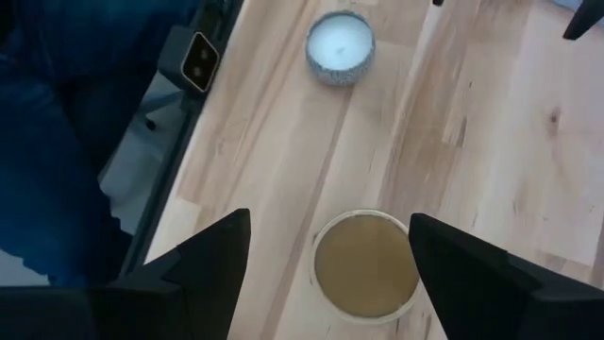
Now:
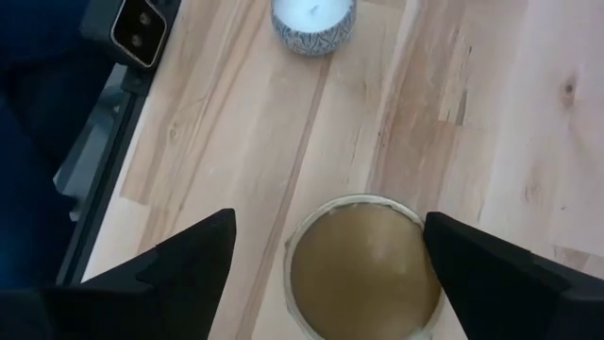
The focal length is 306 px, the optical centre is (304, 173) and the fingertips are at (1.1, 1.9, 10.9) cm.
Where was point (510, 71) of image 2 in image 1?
[504, 103]
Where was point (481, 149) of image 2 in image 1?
[477, 168]
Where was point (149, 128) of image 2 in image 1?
[201, 141]
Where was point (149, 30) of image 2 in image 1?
[206, 62]
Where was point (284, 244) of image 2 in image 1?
[312, 236]
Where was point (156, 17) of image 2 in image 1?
[211, 52]
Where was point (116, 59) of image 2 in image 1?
[180, 86]
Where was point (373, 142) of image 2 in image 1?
[386, 159]
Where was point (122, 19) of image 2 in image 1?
[189, 56]
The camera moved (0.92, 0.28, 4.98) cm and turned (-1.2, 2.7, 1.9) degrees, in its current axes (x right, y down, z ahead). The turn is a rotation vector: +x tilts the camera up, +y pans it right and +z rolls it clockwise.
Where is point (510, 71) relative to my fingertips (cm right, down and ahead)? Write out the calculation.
Same point in image 1: (504, 103)
Lens distortion: small
With the camera's turn undone = (504, 103) rotated by (1.2, -2.7, -1.9) degrees = (483, 92)
Disparity in x = 483 - 510 = -27 px
Pixels from centre = 483 - 304 = 179 px
Depth = (focal length · move right - pixels from centre · move ahead) / disparity = (306 · 0.92 - 179 · 4.98) / (-27) = (281.52 - 891.42) / (-27) = -609.9 / (-27) = 22.6 cm
Right of the camera ≈ 15.4 cm
Down from the camera ≈ -7.6 cm
Offset = (right, down, depth) - fingertips = (15.4, -7.6, 22.6) - (1.1, 1.9, 10.9) = (14.3, -9.5, 11.7) cm
Between the fingers? no
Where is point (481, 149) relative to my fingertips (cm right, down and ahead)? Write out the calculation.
Same point in image 1: (477, 168)
Lens distortion: small
With the camera's turn undone = (477, 168) rotated by (1.2, -2.7, -1.9) degrees = (458, 156)
Disparity in x = 458 - 481 = -23 px
Pixels from centre = 458 - 304 = 154 px
Depth = (focal length · move right - pixels from centre · move ahead) / disparity = (306 · 0.92 - 154 · 4.98) / (-23) = (281.52 - 766.92) / (-23) = -485.4 / (-23) = 21.1 cm
Right of the camera ≈ 12.4 cm
Down from the camera ≈ -1.6 cm
Offset = (right, down, depth) - fingertips = (12.4, -1.6, 21.1) - (1.1, 1.9, 10.9) = (11.3, -3.5, 10.2) cm
Between the fingers? no
